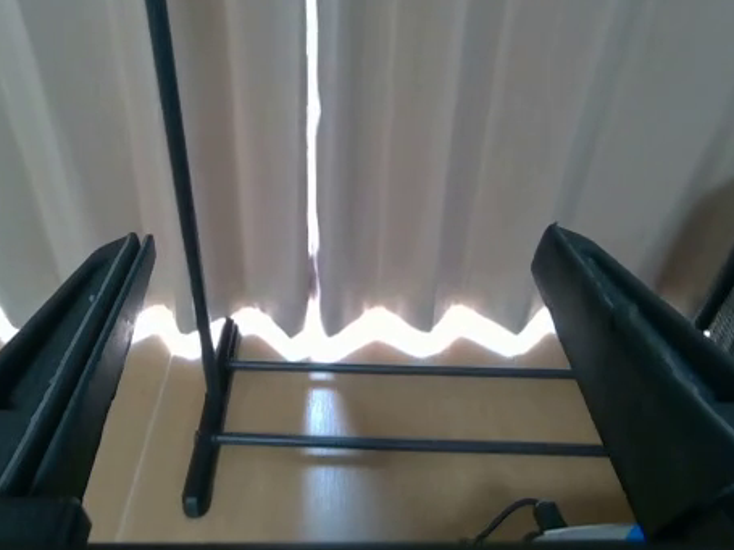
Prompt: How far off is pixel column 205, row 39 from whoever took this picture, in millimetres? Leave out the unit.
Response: 720

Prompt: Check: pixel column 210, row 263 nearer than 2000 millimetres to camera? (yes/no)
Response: Yes.

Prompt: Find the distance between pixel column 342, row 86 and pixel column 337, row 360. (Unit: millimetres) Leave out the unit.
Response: 511

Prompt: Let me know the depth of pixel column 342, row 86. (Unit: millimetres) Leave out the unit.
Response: 747

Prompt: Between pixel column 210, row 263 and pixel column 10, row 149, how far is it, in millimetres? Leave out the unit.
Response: 386

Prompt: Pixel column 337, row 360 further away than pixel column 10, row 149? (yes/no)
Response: Yes.

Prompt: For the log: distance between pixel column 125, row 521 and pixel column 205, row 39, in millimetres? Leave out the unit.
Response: 718

